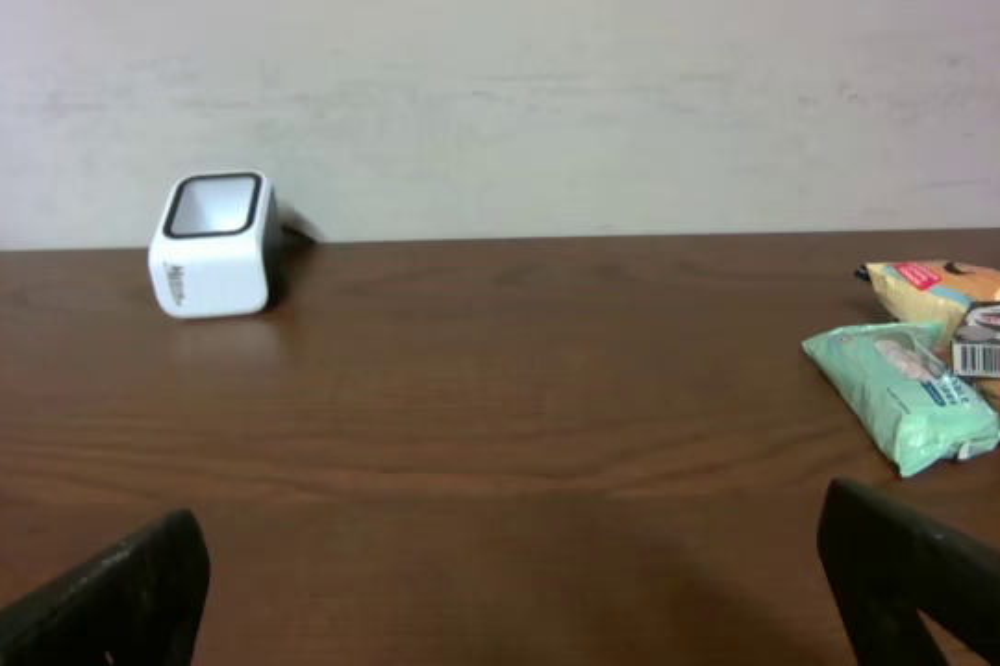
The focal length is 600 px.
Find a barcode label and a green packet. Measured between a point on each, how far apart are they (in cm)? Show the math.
Barcode label: pixel (980, 359), depth: about 32.7 cm
Green packet: pixel (932, 422), depth: about 31.9 cm
Gap in the image plane: about 4.7 cm
Depth gap = 32.7 - 31.9 = 0.8 cm
Total distance = sqrt(gap in the image plane^2 + depth gap^2) = sqrt(4.7^2 + 0.8^2) = 4.8 cm
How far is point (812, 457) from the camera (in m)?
0.338
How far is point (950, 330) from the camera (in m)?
0.369
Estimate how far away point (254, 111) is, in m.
0.554
